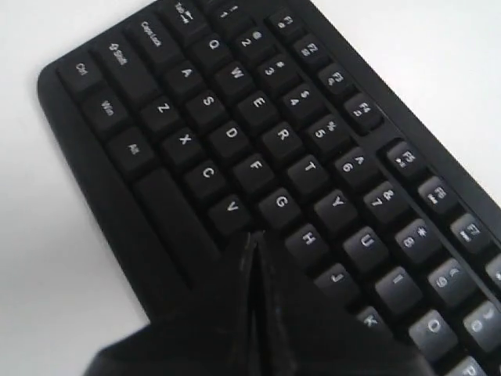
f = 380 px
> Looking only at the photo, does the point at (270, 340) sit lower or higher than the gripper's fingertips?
lower
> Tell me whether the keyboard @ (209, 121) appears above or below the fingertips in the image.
above
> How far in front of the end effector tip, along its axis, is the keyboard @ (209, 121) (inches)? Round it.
3 in
